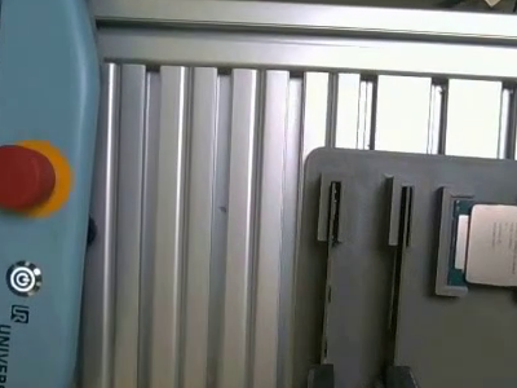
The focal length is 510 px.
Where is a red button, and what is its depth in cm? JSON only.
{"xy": [17, 177], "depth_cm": 22.4}
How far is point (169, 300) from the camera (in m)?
0.289
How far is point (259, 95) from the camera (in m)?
0.286
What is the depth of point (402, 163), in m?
0.281
